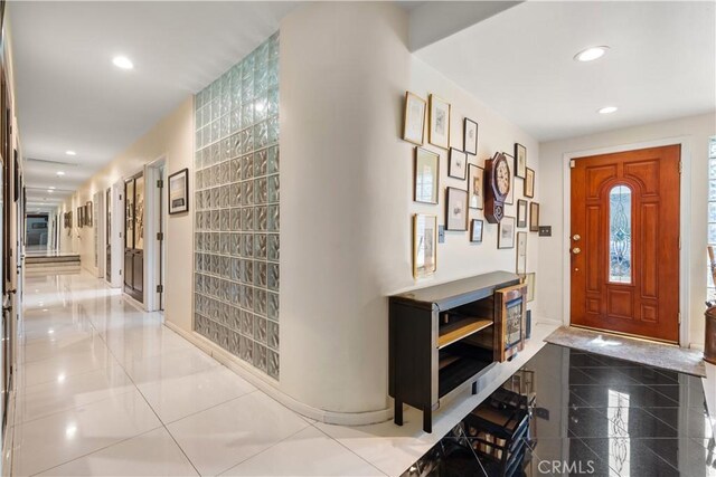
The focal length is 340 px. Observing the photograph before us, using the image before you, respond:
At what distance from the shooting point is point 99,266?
7.64m

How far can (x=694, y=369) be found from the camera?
284cm

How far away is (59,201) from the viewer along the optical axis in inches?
545

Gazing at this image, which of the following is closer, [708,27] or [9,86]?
[708,27]

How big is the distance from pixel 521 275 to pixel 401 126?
255 centimetres

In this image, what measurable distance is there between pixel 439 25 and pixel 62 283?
874 cm

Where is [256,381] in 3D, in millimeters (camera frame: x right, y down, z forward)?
(-746, 1054, 2469)

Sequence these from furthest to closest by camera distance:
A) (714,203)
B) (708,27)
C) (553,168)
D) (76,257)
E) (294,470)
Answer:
1. (76,257)
2. (553,168)
3. (714,203)
4. (708,27)
5. (294,470)

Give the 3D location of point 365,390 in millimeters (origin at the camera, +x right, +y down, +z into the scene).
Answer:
(44, 912, 2010)

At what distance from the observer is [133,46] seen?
8.46ft

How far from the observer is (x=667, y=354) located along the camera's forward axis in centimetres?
319

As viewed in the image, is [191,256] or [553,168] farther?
[553,168]

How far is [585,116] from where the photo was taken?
3400 millimetres

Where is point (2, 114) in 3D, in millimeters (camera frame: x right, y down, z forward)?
(-1688, -590, 1594)

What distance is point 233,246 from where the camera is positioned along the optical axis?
282 cm

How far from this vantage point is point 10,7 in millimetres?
2129

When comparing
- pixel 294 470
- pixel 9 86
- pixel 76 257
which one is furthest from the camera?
pixel 76 257

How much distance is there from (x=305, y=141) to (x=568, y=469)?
2266mm

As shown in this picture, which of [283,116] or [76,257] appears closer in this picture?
[283,116]

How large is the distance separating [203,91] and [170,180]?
3.78 feet

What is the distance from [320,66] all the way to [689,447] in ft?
9.82

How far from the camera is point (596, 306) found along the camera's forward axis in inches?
154

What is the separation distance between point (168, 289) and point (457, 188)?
3395 millimetres
